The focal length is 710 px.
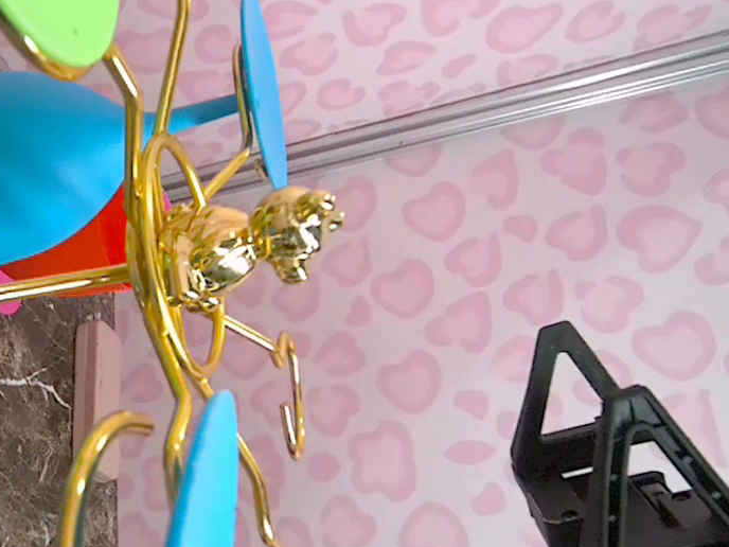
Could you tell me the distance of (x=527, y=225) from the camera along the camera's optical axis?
951 mm

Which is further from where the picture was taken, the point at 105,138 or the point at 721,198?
the point at 721,198

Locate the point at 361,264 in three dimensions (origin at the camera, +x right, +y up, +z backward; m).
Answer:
(-0.013, 0.008, -0.953)

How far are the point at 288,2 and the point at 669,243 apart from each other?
48.6 cm

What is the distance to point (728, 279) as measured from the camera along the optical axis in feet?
3.001

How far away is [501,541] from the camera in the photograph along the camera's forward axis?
2.747ft

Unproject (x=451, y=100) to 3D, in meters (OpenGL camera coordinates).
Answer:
(0.088, 0.191, -0.970)

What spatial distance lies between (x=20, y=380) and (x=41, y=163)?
1.314 feet

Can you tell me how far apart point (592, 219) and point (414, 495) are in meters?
0.357

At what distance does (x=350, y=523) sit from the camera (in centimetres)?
85.0

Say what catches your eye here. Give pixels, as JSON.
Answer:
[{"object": "gold wire wine glass rack", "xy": [235, 244]}]

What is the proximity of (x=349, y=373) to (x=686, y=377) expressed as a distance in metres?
0.341

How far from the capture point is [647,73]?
968 mm

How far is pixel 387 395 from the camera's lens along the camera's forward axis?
89.8 centimetres

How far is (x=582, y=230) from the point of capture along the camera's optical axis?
944 millimetres

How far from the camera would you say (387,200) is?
3.207ft
